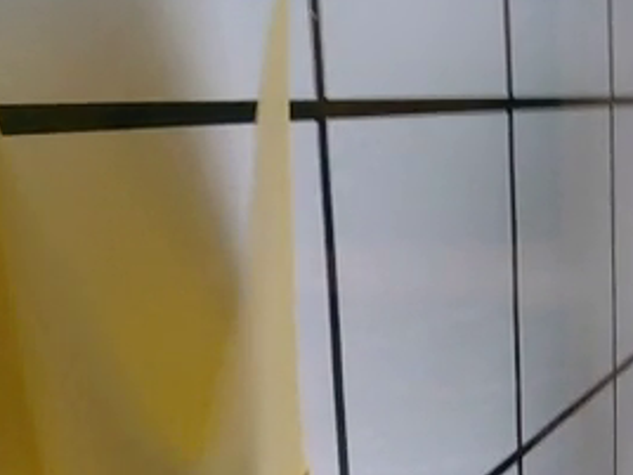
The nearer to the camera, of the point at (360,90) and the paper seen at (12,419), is the paper seen at (12,419).
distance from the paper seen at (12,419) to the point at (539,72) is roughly 212 millimetres
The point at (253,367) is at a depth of 163 millimetres.
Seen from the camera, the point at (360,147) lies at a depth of 197 millimetres.
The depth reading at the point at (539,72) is 288 millimetres.
